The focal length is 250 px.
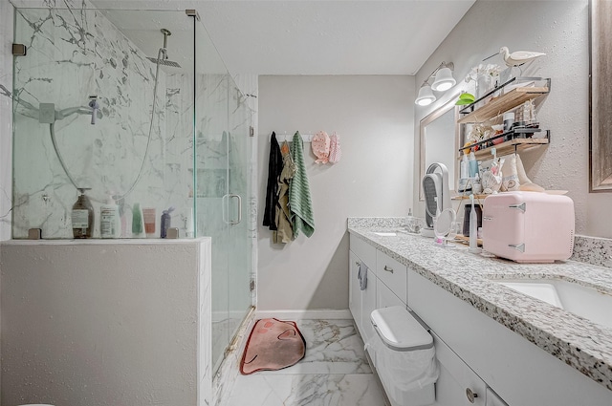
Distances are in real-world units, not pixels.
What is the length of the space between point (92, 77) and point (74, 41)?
193 millimetres

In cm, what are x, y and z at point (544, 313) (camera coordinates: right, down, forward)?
(47, 22, 49)

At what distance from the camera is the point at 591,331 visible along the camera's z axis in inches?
16.7

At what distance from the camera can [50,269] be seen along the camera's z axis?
3.25 feet

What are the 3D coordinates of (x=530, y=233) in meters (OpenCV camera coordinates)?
(0.80, 0.11, 0.88)

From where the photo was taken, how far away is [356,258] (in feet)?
6.82

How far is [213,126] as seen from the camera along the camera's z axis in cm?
145

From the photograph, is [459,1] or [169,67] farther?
[459,1]

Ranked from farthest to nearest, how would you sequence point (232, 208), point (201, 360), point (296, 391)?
point (232, 208)
point (296, 391)
point (201, 360)

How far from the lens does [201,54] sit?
47.4 inches

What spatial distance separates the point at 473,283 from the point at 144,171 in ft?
4.29

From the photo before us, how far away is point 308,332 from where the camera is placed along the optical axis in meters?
2.10

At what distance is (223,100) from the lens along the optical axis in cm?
165

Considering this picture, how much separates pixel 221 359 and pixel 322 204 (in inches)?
57.5

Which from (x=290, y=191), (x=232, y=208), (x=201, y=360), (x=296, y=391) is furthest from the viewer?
(x=290, y=191)

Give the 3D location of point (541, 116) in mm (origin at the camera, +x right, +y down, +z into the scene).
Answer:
(1057, -390, 1109)

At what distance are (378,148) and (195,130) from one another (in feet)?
5.80

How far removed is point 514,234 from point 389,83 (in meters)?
1.96

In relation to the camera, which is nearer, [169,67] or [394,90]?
[169,67]

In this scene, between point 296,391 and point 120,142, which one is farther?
point 296,391

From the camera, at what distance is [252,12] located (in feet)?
5.31

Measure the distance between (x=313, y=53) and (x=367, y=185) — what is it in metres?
1.24

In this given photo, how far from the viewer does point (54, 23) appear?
1117mm
